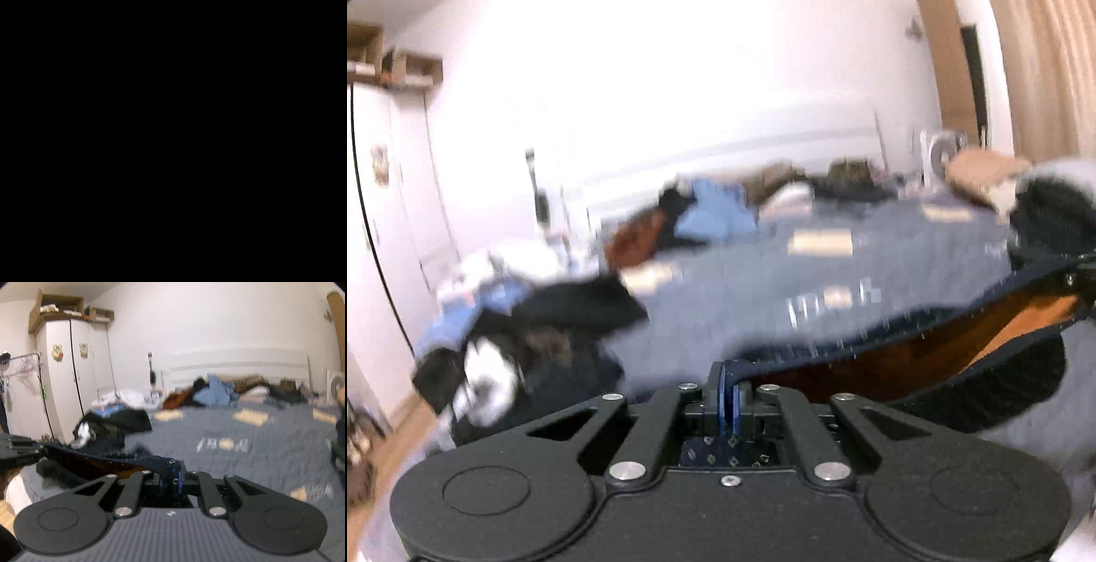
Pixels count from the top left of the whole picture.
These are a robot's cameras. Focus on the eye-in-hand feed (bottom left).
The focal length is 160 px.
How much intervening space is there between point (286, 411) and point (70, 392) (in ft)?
7.951

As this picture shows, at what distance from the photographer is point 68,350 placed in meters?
1.734

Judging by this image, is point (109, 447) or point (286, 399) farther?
point (286, 399)

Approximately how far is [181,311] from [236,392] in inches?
52.07

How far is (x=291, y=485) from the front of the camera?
31.9cm

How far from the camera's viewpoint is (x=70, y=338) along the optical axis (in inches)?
67.15

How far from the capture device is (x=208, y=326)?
1.647 metres

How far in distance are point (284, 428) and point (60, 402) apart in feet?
7.686

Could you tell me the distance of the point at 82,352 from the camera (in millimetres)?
1950

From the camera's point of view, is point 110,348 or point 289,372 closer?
point 289,372

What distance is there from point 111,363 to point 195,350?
4.948 ft

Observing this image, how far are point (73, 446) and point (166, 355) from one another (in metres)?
1.800

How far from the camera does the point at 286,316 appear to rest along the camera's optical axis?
114.6 centimetres

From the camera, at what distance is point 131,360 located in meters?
2.341

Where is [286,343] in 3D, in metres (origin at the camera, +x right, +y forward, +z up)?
(1.320, 1.284, 0.932)

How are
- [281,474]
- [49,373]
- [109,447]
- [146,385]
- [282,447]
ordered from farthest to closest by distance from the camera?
[146,385] > [49,373] > [109,447] > [282,447] > [281,474]

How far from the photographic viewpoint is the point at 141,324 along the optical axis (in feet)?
6.654

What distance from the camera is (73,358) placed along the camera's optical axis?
6.055ft

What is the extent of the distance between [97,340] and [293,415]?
2774 mm

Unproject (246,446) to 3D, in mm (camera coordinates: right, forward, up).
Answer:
(289, 560, -78)

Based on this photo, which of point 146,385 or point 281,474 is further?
point 146,385

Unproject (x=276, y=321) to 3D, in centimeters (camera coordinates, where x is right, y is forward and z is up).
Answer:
(122.2, 123.9, 119.4)

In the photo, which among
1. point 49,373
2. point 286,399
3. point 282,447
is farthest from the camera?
point 49,373
